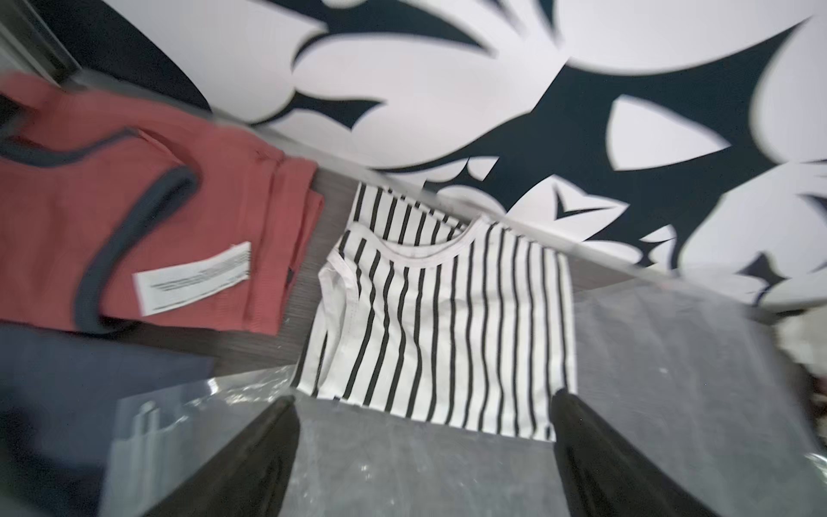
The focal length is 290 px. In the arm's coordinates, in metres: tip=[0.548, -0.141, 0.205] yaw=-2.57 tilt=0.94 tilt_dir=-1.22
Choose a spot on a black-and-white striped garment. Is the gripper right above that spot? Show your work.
Black-and-white striped garment: at (443, 331)
Where the gripper would land: (360, 407)
Gap right in the picture ≈ 0.076 m
Gap up in the picture ≈ 0.061 m
Picture right, in the arm's axes = (cos(yaw), sin(yaw)) = (cos(-2.57), sin(-2.57)) = (-0.841, -0.541)
Picture up, in the arm's axes = (-sin(yaw), cos(yaw)) = (0.541, -0.841)
Move = gap right * picture right + gap up * picture up = 0.076 * (-0.841, -0.541) + 0.061 * (0.541, -0.841) = (-0.031, -0.092) m
Target = tip + move = (0.548, -0.141) + (-0.031, -0.092) = (0.517, -0.233) m
Length of the move = sqrt((-0.031)^2 + (-0.092)^2) = 0.097 m
Lined up (within 0.02 m)? 0.097 >= 0.02, so no
